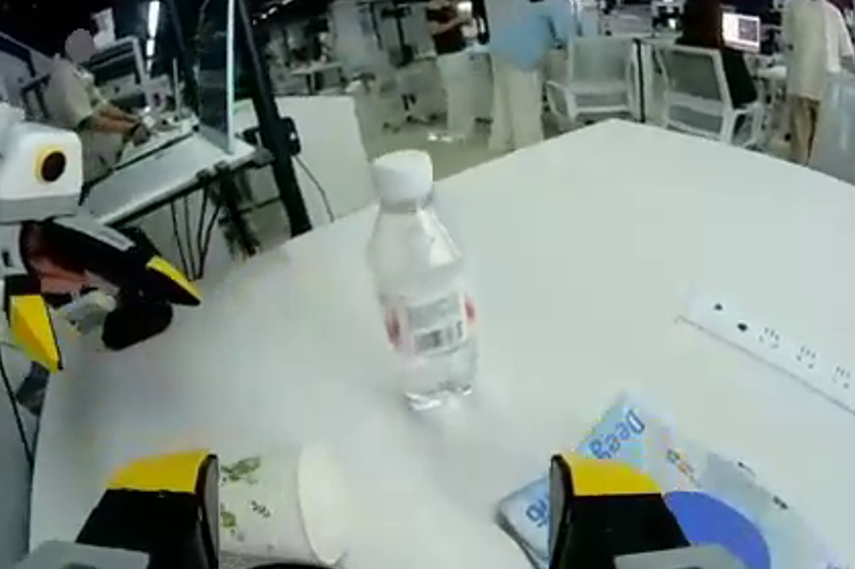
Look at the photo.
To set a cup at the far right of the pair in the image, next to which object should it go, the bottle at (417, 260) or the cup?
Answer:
the bottle
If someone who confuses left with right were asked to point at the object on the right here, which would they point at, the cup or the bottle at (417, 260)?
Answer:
the cup
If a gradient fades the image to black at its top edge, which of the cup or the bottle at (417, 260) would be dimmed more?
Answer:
the bottle
